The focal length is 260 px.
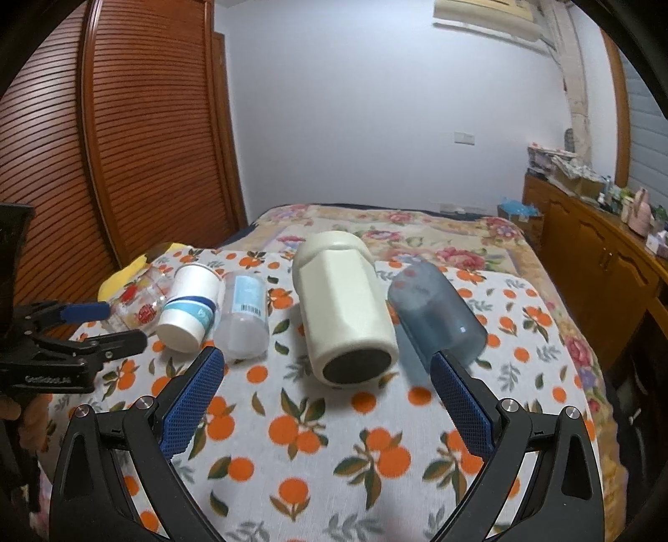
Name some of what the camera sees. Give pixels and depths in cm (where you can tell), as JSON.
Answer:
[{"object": "blue-grey cup", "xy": [433, 313], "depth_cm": 20.4}, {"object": "cream cup", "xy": [342, 308], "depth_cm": 19.1}, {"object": "wooden louvred wardrobe", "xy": [124, 124]}]

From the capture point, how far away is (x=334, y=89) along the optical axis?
162.0cm

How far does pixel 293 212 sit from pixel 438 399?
127.1 cm

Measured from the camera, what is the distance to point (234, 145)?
6.685 ft

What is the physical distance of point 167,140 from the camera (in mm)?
791

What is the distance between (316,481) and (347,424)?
54mm

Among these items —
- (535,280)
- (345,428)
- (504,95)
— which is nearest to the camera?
(345,428)

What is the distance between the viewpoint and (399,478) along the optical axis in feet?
0.443

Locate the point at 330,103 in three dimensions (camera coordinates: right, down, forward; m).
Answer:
(0.027, -1.371, 1.695)

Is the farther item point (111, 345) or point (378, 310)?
point (378, 310)

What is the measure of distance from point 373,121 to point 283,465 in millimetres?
2100

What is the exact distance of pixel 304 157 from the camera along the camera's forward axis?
6.571 ft

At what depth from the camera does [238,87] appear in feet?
5.624

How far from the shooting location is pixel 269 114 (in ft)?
6.011

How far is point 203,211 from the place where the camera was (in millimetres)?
1099

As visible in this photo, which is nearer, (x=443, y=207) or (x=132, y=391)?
(x=132, y=391)

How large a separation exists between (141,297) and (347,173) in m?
2.000

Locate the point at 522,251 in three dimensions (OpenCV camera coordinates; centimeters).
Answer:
(84.3, -11.0, 86.9)
